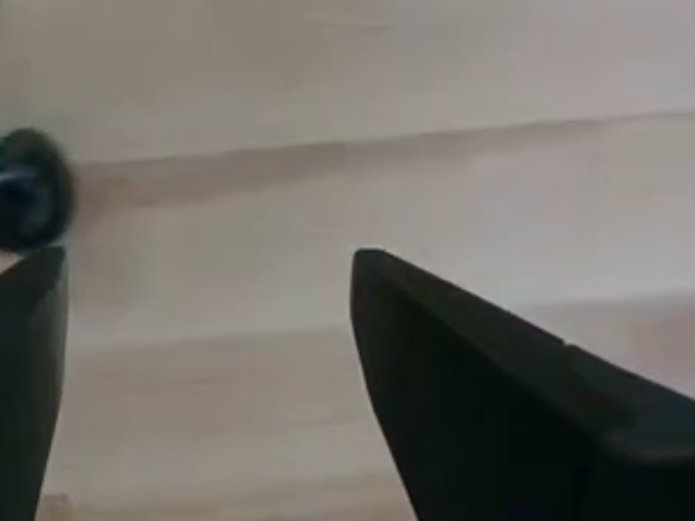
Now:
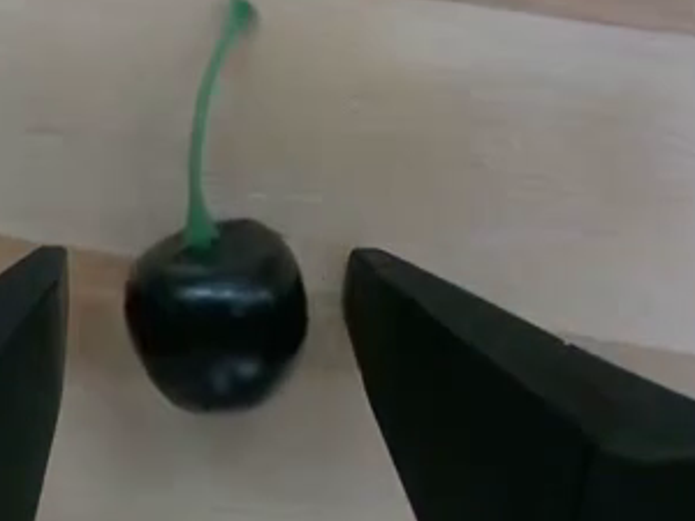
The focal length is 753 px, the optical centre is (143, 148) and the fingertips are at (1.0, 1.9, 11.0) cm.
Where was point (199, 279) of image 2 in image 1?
out of view
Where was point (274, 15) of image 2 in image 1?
out of view
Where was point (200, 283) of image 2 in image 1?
out of view
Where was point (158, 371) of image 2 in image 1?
out of view
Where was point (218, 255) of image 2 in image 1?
[3, 155]
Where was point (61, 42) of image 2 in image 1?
out of view
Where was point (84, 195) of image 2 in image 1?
out of view
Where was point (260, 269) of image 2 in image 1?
[30, 155]
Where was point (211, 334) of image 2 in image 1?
[16, 207]
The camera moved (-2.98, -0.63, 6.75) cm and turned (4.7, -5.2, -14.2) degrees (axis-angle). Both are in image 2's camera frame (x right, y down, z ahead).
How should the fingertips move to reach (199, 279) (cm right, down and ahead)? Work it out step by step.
In image 1: out of view, so can't triangulate
Depth by eye ≈ 11.5 cm
Right of the camera = (x - centre x) * depth / focal length = (199 - 143) * 11.5 / 753 = 0.9 cm
Down from the camera = (y - centre y) * depth / focal length = (279 - 148) * 11.5 / 753 = 2.0 cm
From the fingertips = (right, down, depth) - fingertips = (0.9, 2.0, 11.5) - (1.0, 1.9, 11.0) = (-0.1, 0.1, 0.5) cm
Would closing now pinch that exact spot? yes
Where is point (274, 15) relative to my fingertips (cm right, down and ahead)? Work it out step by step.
In image 1: out of view, so can't triangulate
Depth by eye ≈ 12.5 cm
Right of the camera = (x - centre x) * depth / focal length = (274 - 143) * 12.5 / 753 = 2.2 cm
Down from the camera = (y - centre y) * depth / focal length = (15 - 148) * 12.5 / 753 = -2.2 cm
From the fingertips = (right, down, depth) - fingertips = (2.2, -2.2, 12.5) - (1.0, 1.9, 11.0) = (1.2, -4.1, 1.5) cm
Would closing now pinch that exact spot? no
